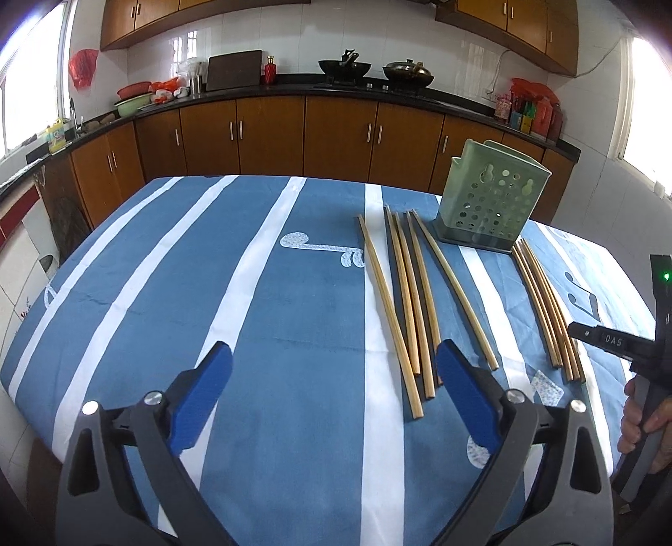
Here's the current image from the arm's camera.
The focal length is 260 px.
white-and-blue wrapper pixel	No white-and-blue wrapper in view.
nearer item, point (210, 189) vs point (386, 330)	Point (386, 330).
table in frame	Yes.
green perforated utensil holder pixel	(492, 200)
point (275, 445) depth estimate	5.4 in.
